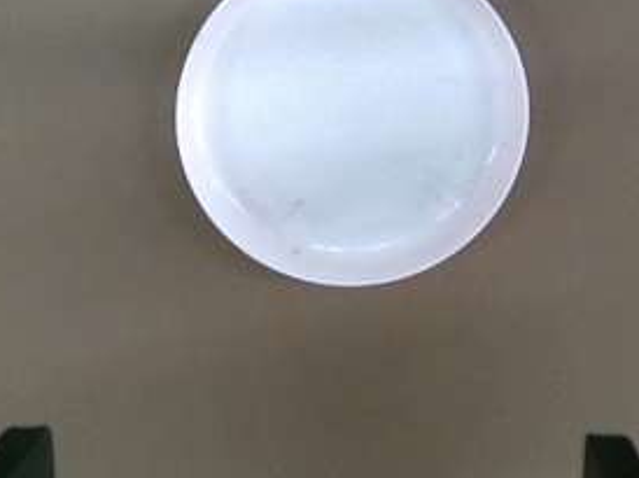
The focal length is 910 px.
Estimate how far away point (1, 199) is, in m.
0.483
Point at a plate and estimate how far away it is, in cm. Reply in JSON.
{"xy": [350, 87], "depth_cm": 48.5}
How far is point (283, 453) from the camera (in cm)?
53.6
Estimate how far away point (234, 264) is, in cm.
50.5
